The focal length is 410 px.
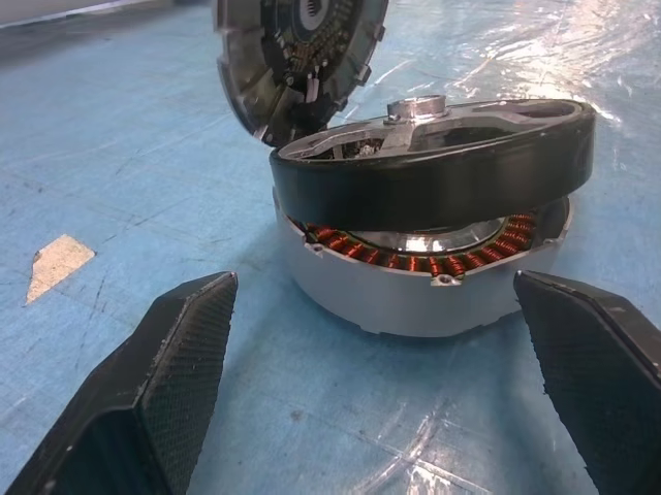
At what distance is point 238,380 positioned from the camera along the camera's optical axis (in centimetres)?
11.5

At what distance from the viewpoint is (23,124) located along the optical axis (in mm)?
257

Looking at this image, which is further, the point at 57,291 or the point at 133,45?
the point at 133,45

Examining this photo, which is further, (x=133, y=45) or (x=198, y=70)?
(x=133, y=45)

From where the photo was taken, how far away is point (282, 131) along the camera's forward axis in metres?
0.13

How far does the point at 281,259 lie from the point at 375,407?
6.7 cm

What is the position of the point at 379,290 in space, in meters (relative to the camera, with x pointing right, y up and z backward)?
(0.012, -0.010, -0.104)

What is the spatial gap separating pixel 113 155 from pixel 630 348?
24.0 centimetres

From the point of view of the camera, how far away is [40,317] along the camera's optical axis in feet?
0.44

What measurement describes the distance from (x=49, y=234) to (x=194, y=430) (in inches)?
5.39

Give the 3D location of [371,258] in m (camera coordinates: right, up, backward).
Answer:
(0.011, -0.002, -0.110)

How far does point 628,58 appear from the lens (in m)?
0.33

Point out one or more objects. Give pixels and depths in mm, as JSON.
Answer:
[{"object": "lid", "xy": [301, 57], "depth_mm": 130}, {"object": "motor housing", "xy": [413, 294], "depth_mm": 101}]

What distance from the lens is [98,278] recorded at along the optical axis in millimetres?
148

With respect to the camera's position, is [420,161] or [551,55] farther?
[551,55]

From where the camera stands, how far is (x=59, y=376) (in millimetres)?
117

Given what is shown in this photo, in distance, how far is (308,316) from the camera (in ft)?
0.43

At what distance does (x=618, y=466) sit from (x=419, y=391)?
51 millimetres
